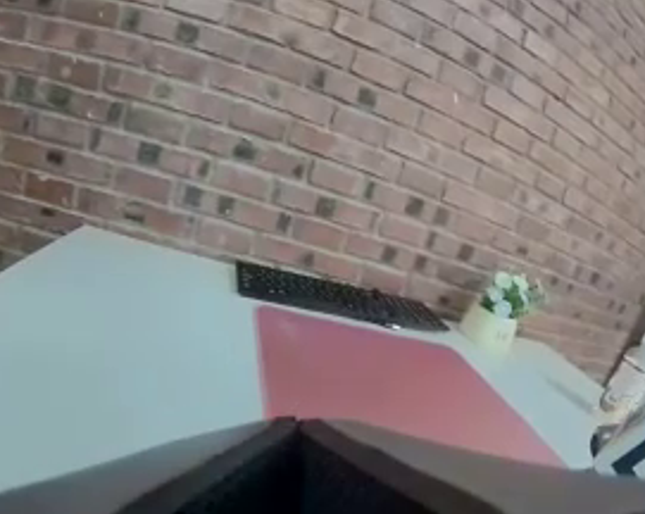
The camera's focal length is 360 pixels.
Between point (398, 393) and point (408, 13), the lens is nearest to point (398, 393).
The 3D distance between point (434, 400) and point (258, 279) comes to 34.7 centimetres.
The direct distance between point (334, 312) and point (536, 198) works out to 62.7 centimetres.
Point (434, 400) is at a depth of 46.5 centimetres.
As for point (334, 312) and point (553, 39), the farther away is point (553, 39).
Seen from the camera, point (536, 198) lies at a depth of 85.5 centimetres.
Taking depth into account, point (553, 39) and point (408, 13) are 41.1 centimetres apart.
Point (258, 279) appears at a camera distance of 62.3 centimetres.
